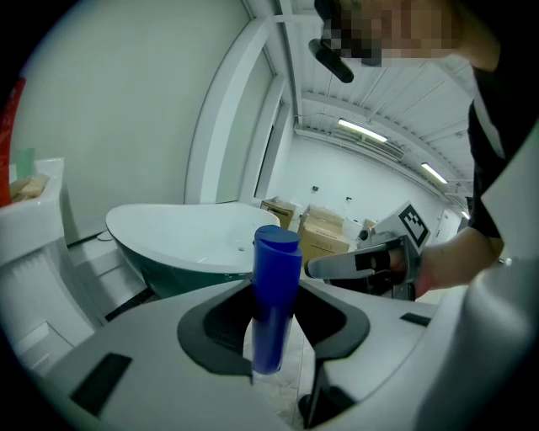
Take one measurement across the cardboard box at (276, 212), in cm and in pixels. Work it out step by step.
True size ≈ 46.5 cm
Endpoints: (260, 207), (291, 217)
Apparent size = sqrt((291 - 260)^2 + (217 - 207)^2) = 33 px
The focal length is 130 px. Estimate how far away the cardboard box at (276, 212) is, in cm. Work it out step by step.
Depth = focal length * true size / apparent size = 130 * 46.5 / 33 = 183.2 cm
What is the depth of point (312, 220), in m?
1.636
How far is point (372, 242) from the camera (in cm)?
16.7
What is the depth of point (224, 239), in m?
1.210
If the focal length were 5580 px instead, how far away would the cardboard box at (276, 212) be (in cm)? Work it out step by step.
Depth = focal length * true size / apparent size = 5580 * 46.5 / 33 = 7862.7 cm
